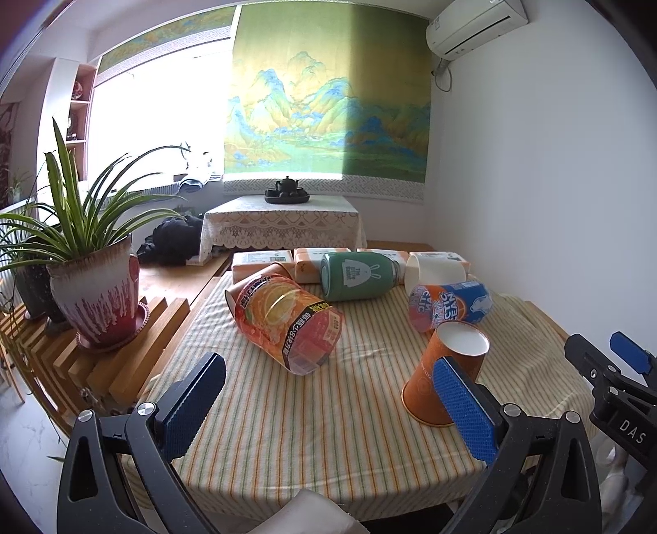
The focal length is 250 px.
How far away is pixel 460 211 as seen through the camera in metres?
1.401

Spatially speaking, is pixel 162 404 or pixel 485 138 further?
pixel 485 138

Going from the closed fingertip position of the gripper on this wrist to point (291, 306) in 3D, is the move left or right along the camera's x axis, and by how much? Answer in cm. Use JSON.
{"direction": "left", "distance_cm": 3.6}

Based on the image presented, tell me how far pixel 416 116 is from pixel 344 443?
1.940 metres

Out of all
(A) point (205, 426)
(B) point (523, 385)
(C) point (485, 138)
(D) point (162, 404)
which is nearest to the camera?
(D) point (162, 404)

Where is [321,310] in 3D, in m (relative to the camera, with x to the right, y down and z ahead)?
(-0.008, 0.029, 0.233)

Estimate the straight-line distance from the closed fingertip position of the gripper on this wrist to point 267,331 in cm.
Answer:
12.2

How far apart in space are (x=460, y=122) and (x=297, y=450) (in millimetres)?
1816

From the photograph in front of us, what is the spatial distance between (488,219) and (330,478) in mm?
1390

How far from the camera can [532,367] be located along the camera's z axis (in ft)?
0.792

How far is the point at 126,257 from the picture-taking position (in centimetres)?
26.0

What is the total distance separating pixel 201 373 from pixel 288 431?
0.145 m

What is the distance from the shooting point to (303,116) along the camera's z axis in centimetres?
145.2

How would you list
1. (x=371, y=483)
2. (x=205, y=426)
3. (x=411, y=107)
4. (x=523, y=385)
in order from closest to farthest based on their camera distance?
(x=371, y=483) < (x=205, y=426) < (x=523, y=385) < (x=411, y=107)

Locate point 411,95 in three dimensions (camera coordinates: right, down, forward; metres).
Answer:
(0.588, -1.323, 1.393)

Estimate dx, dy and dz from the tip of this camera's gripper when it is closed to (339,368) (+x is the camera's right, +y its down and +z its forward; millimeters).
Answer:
(11, 65, 139)

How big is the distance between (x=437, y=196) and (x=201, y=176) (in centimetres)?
174.7

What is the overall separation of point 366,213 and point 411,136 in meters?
0.679

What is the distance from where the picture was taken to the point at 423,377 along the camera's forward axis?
20.1cm

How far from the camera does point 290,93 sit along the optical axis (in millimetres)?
1367

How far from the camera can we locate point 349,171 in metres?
1.645

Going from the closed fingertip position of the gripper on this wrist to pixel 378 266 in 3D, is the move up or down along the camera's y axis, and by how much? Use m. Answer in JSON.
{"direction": "up", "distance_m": 0.054}

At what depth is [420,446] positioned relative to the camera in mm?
176

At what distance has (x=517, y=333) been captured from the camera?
0.321 metres

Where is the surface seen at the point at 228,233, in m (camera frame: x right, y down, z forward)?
(-0.464, -0.209, 1.084)

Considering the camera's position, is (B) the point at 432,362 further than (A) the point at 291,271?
No
